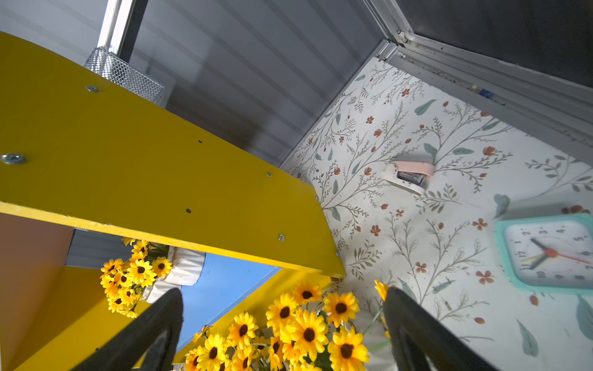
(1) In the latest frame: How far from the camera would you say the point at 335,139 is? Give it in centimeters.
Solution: 49.1 centimeters
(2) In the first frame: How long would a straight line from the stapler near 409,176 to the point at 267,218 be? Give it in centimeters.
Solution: 21.7 centimeters
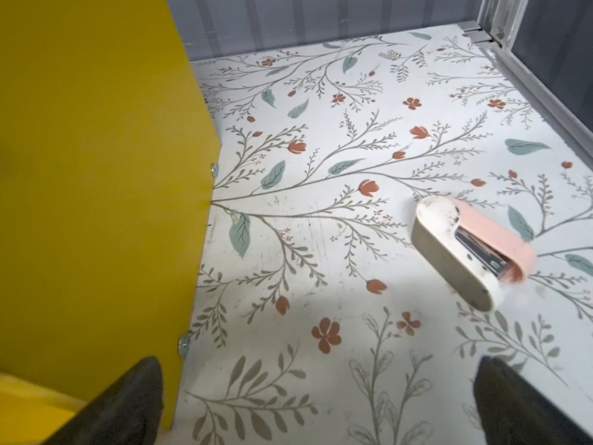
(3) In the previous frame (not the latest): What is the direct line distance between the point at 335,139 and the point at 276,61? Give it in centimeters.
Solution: 22.3 centimeters
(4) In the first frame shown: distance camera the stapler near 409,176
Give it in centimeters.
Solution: 30.5 centimeters
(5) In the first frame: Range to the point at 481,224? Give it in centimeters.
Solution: 24.4 centimeters
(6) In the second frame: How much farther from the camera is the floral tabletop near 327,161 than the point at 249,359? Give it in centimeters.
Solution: 7.7 centimeters
